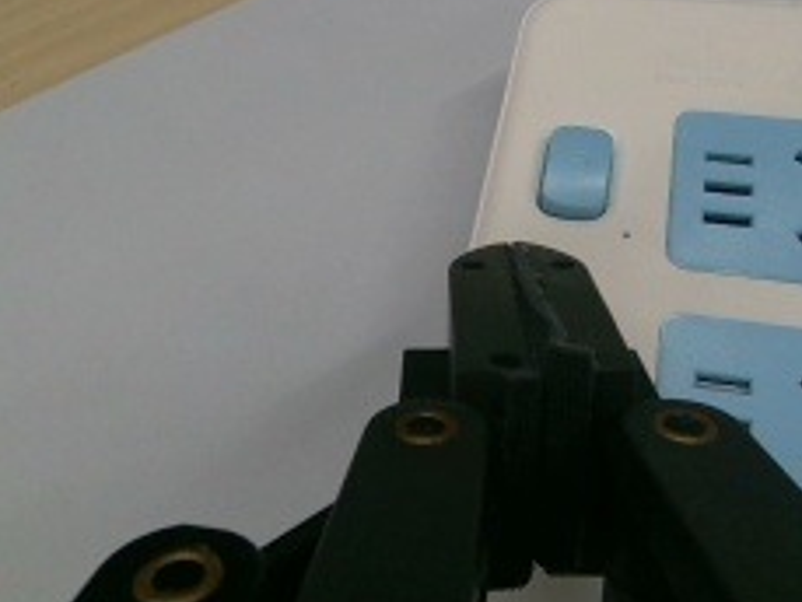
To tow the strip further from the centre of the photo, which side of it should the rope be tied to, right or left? Right
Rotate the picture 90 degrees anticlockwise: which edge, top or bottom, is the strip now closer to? Top
